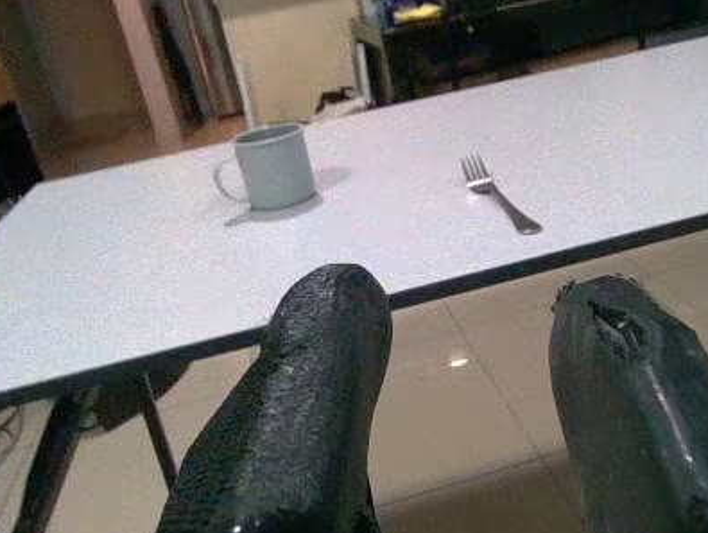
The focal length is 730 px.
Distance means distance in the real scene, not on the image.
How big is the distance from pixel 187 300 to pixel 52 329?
4.24 inches

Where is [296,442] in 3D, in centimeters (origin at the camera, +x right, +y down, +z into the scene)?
(-0.5, 1.5, 6.3)

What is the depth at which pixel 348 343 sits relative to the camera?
3.09 inches

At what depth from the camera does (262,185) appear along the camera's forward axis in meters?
0.751

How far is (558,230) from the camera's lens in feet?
1.845

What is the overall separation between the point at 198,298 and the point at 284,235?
4.64 inches

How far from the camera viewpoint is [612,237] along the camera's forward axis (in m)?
0.530

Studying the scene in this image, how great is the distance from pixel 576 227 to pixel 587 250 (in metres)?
0.036

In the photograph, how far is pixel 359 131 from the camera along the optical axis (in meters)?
1.006

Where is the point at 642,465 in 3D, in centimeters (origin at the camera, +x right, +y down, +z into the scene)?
(2.6, 1.8, 6.5)

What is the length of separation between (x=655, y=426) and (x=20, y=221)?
0.971 m

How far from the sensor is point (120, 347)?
54.3 centimetres

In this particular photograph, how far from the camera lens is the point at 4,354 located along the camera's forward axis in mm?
577

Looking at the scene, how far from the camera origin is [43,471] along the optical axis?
30.51 inches

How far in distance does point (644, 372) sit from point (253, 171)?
0.697 metres

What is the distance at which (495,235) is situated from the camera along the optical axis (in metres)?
0.577

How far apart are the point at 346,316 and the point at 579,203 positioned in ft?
1.817

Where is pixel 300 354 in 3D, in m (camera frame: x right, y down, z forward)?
(-0.005, 0.009, 0.075)
